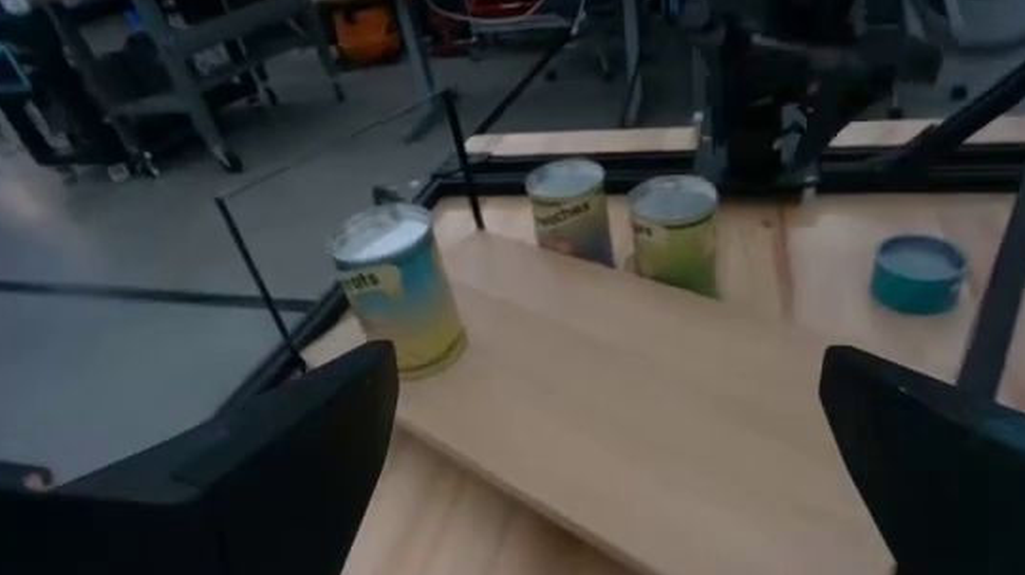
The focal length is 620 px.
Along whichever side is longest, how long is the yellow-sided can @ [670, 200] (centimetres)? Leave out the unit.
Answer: 8.5
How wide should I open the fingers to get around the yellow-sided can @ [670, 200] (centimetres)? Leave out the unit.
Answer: 6.0
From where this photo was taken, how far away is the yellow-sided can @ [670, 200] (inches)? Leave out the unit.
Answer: 18.1
